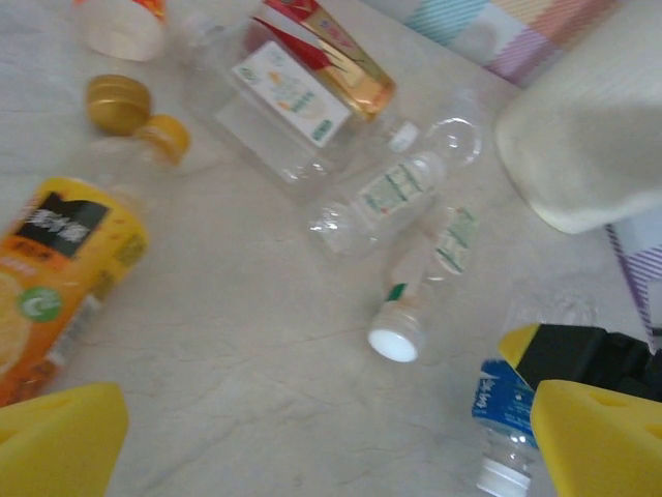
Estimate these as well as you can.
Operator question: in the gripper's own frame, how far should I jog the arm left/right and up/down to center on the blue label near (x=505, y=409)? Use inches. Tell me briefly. Move 4.9 inches to the right and 5.9 inches down.
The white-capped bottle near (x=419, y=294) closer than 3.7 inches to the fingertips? no
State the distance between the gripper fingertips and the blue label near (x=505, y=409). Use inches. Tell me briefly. 9.3 inches from the fingertips.
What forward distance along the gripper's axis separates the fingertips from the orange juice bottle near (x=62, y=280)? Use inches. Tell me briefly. Around 3.5 inches to go.
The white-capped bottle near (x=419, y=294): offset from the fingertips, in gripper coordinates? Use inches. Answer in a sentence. You'd move 2.8 inches to the right, 3.7 inches down and 7.7 inches forward.
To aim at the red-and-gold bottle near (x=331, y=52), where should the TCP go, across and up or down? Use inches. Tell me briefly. Adjust 0.2 inches to the right and 2.8 inches up.
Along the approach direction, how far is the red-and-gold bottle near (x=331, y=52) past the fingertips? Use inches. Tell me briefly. 12.6 inches in the pointing direction.
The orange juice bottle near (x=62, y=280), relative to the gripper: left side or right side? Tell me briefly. Should be left.
